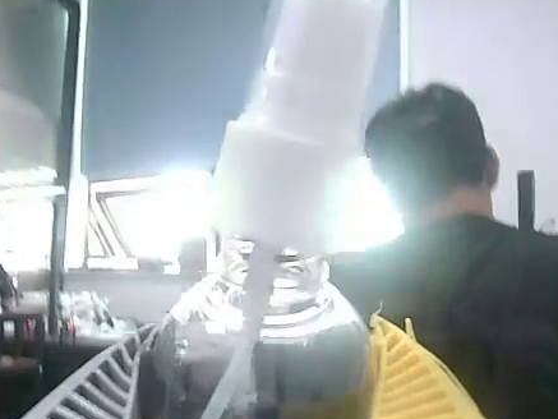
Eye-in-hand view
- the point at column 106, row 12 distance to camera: 11 ft.
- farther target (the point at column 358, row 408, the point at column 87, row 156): The point at column 87, row 156.
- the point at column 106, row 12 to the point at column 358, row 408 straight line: 11 ft.
